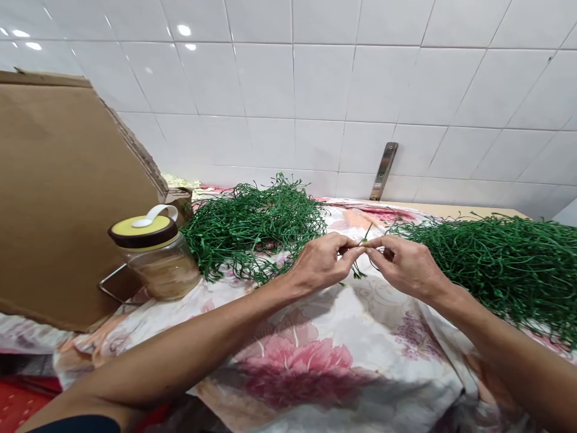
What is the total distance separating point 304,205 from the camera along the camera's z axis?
0.503 meters

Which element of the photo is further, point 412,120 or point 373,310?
point 412,120

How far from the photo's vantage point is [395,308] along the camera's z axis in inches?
11.72

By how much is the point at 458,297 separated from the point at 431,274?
45mm

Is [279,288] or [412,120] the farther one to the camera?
[412,120]

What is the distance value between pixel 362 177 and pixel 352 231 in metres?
0.298

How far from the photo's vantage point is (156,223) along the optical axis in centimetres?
28.7

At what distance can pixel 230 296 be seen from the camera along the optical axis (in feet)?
1.171

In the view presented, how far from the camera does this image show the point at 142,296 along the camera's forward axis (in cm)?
38.7

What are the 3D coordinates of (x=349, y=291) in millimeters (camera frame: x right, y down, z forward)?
(111, 179, 335)

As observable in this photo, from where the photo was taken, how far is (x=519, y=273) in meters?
0.262

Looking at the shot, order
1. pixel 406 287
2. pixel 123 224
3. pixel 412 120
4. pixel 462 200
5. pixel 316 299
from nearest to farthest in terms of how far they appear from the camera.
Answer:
1. pixel 406 287
2. pixel 123 224
3. pixel 316 299
4. pixel 412 120
5. pixel 462 200

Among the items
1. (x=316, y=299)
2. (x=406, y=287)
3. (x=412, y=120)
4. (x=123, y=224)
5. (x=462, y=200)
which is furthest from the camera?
(x=462, y=200)

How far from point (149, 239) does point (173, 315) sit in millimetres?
167

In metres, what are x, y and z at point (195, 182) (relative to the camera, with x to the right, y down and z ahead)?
(-0.346, -0.174, 0.814)

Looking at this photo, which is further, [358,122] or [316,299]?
[358,122]

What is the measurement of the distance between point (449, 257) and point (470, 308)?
18.2cm

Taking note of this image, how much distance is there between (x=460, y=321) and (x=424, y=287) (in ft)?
0.196

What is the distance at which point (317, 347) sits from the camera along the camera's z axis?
263 millimetres

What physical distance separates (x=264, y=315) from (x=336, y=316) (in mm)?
124

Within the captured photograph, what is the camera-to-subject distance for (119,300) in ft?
1.194

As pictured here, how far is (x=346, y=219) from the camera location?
0.555m

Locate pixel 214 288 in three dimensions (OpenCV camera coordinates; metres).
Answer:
(-0.128, 0.171, 0.375)
